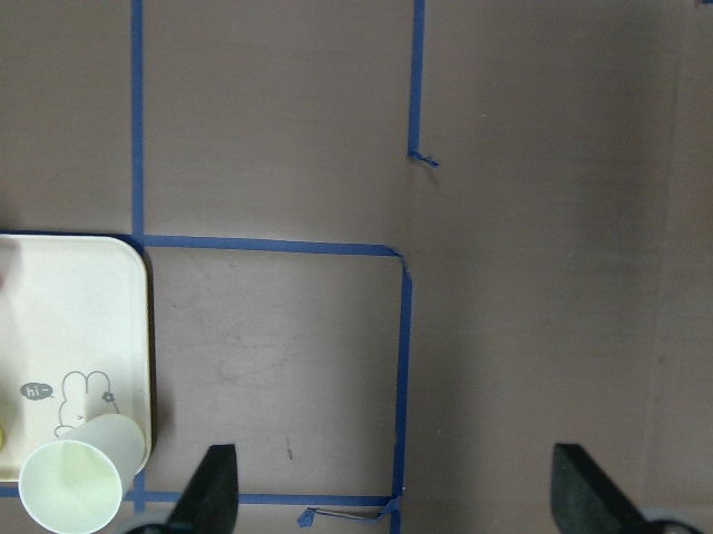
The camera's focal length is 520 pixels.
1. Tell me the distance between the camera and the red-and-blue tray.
can't see any red-and-blue tray
